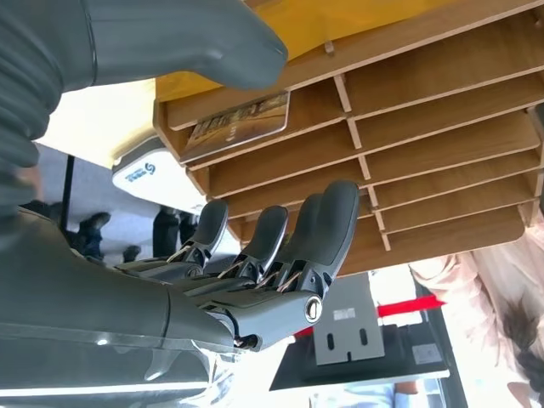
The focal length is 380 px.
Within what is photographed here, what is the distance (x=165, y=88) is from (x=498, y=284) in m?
0.969

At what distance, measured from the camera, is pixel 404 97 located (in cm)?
23.1

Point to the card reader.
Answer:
(151,174)

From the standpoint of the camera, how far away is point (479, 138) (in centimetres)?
26.6

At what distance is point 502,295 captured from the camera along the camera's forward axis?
36.30 inches

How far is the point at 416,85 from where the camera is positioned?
0.231 m

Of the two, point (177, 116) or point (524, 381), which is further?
point (524, 381)

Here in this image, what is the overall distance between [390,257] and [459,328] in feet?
2.671

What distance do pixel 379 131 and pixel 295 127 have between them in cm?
6.0

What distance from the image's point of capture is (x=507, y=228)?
1.045ft

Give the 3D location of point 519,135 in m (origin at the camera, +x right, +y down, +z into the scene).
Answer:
(0.174, -0.048, 0.258)

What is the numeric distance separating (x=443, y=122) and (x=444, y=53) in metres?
0.043

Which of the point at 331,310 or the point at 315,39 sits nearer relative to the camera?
the point at 315,39

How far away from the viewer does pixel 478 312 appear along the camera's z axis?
94.5 centimetres

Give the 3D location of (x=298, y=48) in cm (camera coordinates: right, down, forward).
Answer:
(1.6, -9.4, 22.8)

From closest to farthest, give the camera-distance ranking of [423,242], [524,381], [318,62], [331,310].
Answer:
[318,62] → [423,242] → [524,381] → [331,310]

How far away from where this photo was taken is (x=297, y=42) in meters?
0.229

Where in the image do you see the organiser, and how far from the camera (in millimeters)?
(431, 110), 250 millimeters

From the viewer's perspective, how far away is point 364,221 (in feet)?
1.181
